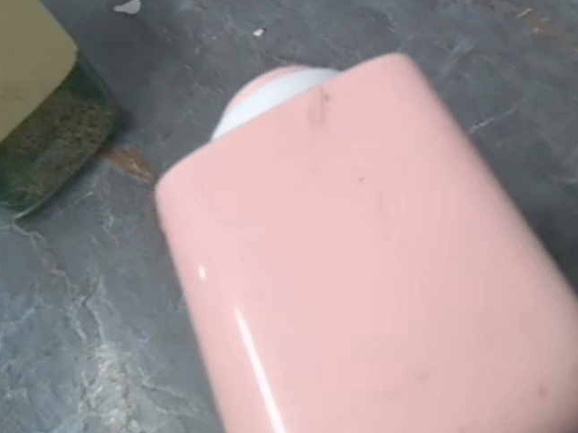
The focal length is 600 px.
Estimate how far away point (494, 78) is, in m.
0.187
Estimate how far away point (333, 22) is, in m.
0.207
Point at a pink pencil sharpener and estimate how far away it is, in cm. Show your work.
Pixel: (395, 333)
Opposite edges: (211, 381), (515, 205)
Size in the image = √((515 − 211)² + (381 − 205)²) = 351 px
Actual size ≈ 5.0 cm
Depth = focal length × actual size / size in the image = 600 × 5.0 / 351 = 8.5 cm
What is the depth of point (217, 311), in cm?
8.9
